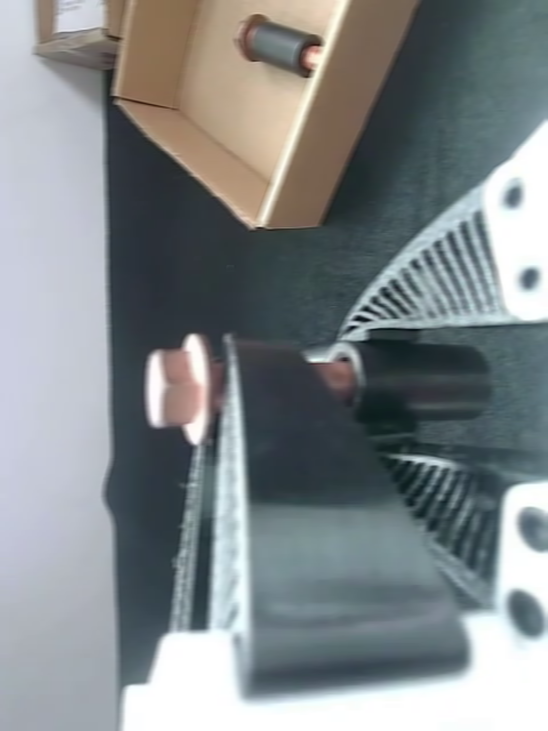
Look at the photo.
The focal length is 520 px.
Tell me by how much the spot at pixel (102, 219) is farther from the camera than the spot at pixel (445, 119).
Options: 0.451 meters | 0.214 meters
0.214 meters
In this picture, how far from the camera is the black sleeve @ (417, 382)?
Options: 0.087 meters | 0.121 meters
0.121 meters
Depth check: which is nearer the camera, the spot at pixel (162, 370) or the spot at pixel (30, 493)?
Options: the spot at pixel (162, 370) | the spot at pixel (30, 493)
the spot at pixel (162, 370)
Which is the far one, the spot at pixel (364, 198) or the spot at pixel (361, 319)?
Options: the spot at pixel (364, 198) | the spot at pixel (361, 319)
the spot at pixel (364, 198)
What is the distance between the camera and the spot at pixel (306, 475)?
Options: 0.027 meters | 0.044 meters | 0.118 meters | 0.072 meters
0.072 meters
